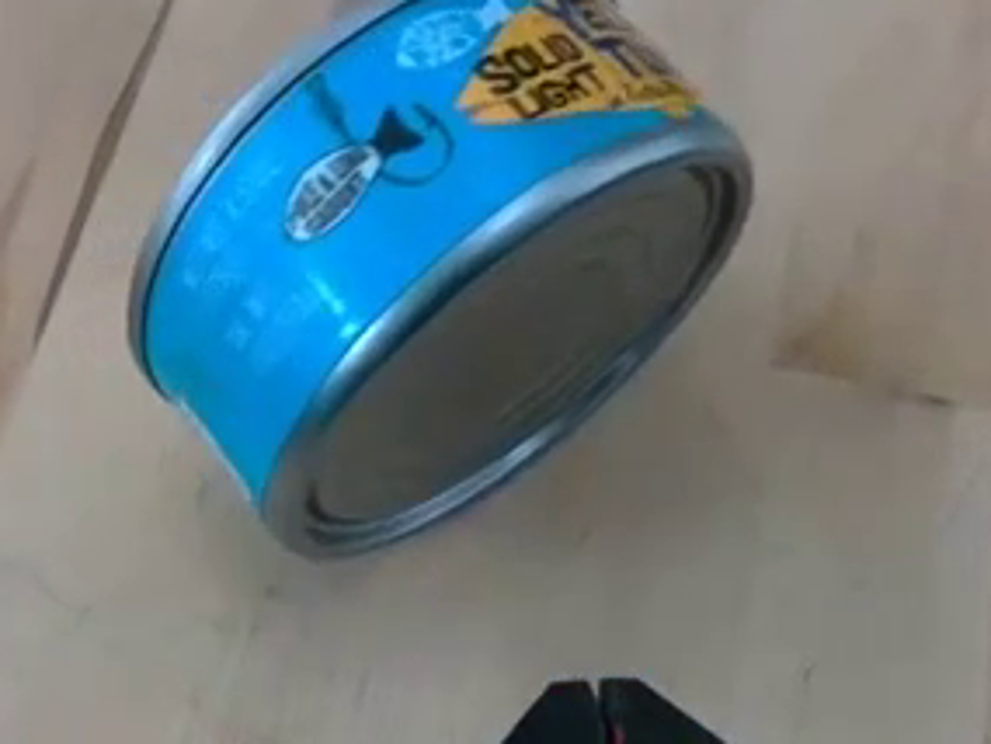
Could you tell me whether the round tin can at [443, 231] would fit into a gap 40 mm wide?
no
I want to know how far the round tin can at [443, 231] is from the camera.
119 mm
